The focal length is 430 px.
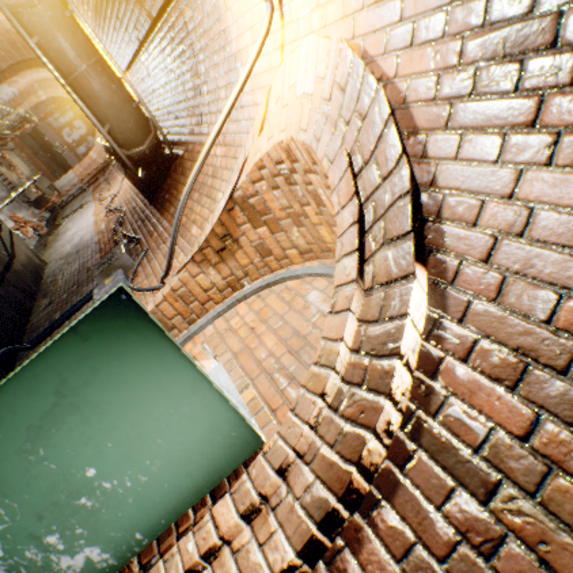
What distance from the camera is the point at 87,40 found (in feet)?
13.3

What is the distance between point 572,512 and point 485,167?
90 centimetres

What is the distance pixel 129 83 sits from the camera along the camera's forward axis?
4187 millimetres

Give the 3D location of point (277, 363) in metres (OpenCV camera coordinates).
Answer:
(-0.06, 0.44, 2.49)

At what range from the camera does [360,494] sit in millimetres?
1354

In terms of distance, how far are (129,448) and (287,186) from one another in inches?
66.8

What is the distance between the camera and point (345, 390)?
149 cm

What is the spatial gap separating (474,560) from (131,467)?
1401 millimetres

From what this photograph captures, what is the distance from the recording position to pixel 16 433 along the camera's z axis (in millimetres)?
1696

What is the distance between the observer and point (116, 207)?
28.6 feet

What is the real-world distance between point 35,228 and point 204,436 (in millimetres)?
12419

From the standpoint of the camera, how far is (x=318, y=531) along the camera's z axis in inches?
51.6

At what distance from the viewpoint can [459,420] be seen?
1.24 m

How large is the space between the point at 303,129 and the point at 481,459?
1.60m

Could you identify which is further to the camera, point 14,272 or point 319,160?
point 14,272

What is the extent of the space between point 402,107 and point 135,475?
74.2 inches

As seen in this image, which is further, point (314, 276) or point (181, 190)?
point (181, 190)

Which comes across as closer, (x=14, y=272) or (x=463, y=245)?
(x=463, y=245)

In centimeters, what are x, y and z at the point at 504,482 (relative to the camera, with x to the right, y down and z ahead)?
(52, 47, 109)

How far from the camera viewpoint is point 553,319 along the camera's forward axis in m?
1.11

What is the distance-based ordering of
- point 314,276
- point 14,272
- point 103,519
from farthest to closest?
point 14,272 → point 314,276 → point 103,519

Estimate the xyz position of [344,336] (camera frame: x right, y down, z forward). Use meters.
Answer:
(0.19, 0.17, 1.52)

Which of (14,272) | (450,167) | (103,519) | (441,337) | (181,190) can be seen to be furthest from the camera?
(14,272)
